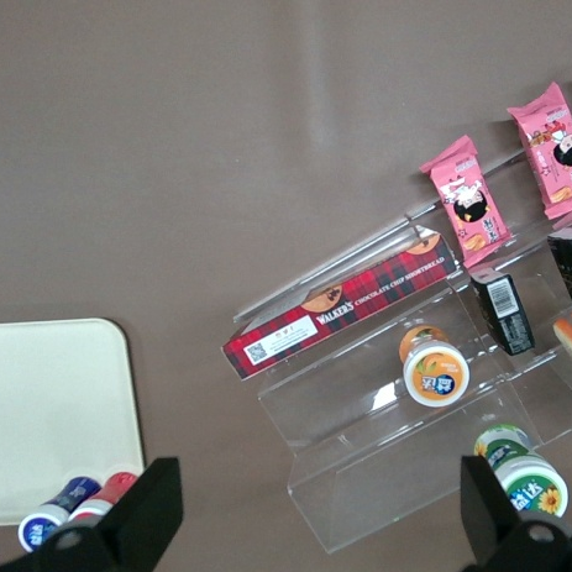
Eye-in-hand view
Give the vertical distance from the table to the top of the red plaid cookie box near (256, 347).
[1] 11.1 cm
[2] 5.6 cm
1
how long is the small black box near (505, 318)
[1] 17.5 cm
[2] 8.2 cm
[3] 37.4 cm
2
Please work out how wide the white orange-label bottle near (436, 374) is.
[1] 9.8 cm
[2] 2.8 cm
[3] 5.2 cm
3
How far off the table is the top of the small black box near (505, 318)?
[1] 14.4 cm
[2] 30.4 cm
1
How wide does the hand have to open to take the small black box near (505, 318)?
3.4 cm
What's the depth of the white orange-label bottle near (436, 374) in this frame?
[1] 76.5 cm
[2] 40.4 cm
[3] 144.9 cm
2
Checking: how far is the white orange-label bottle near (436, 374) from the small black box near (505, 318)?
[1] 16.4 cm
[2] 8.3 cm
2
